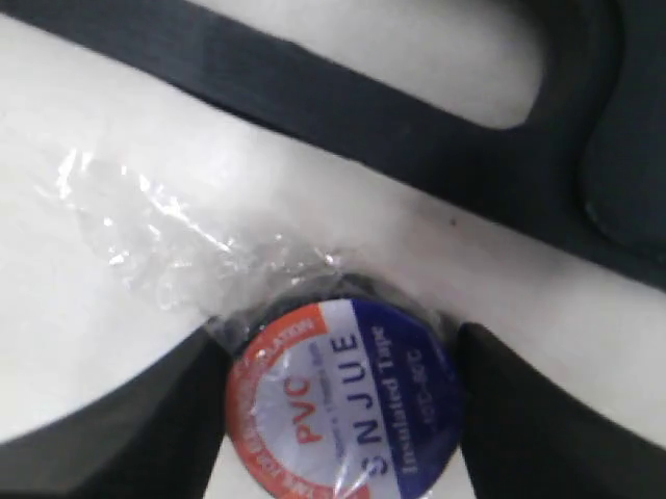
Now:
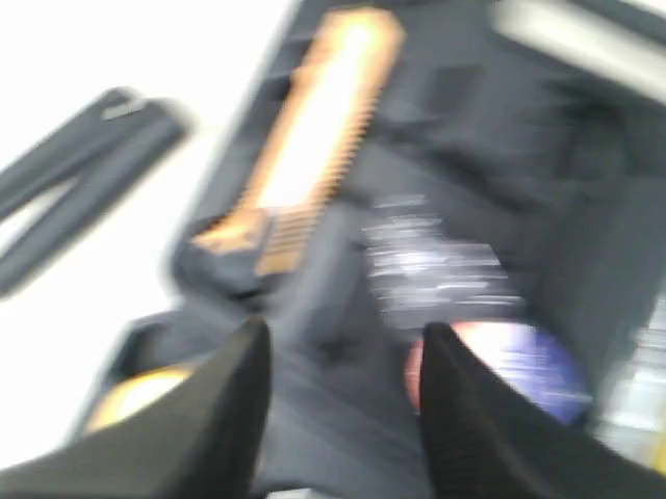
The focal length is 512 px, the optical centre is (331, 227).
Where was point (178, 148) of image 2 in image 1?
out of view
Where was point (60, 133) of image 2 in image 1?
out of view
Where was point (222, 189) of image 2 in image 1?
out of view
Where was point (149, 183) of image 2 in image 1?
out of view
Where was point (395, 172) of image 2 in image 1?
out of view
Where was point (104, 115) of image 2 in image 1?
out of view
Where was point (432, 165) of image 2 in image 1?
out of view
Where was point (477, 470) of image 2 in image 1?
on the gripper
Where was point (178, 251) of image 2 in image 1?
out of view
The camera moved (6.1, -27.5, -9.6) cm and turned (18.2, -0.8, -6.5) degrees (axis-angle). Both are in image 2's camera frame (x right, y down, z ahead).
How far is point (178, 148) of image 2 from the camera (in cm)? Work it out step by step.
In image 1: out of view, so can't triangulate
Depth ≈ 24.7 cm
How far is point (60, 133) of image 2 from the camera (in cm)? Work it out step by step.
In image 1: out of view, so can't triangulate
Depth ≈ 25.2 cm
